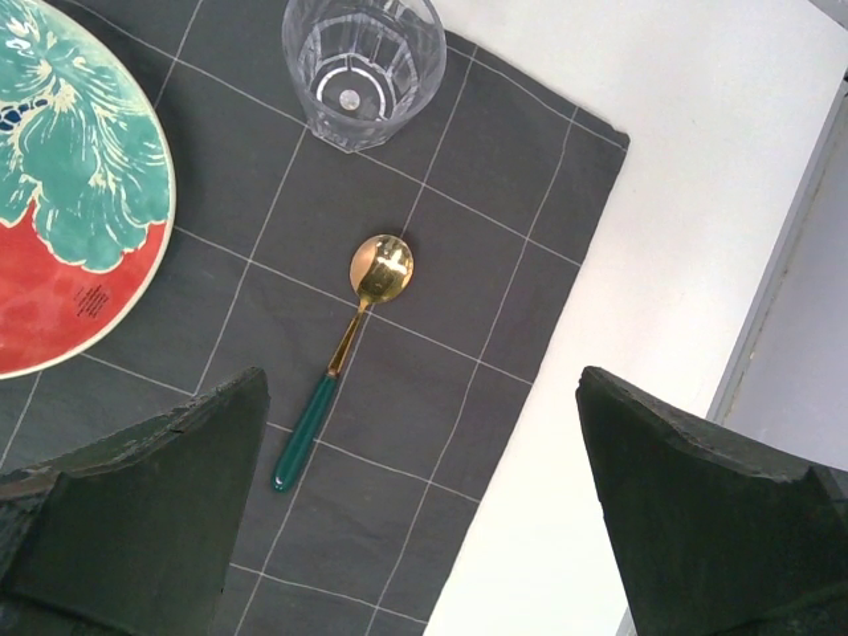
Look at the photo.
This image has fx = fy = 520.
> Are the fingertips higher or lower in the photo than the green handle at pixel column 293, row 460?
higher
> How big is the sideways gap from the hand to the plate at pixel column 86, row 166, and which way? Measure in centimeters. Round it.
left by 20 cm
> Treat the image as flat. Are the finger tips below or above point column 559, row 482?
above
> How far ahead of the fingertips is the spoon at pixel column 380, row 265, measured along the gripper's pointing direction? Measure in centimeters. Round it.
16 cm
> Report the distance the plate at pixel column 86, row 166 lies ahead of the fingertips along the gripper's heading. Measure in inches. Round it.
7 in
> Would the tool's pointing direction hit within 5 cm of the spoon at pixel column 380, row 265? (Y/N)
N
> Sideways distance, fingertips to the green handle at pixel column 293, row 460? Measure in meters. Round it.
left by 0.09 m
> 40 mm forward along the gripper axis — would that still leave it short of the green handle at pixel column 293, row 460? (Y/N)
Y
